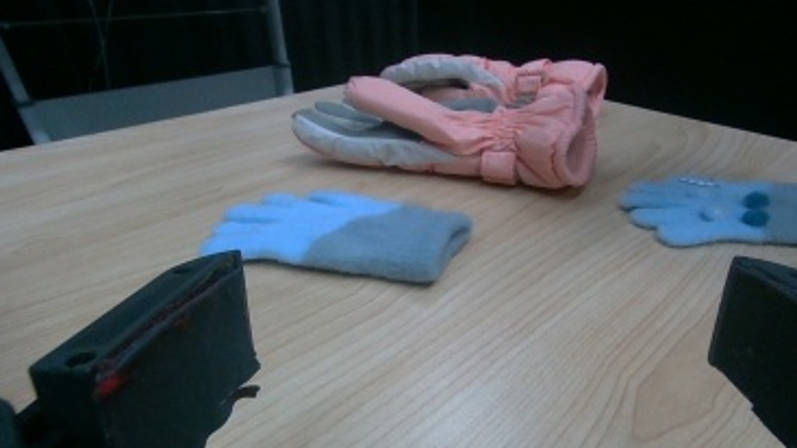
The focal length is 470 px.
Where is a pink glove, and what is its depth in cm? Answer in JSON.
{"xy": [526, 144], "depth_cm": 28.4}
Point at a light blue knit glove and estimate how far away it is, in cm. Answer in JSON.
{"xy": [348, 233], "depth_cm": 23.9}
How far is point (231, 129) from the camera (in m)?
0.421
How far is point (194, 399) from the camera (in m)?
0.072
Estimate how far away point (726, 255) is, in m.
0.244
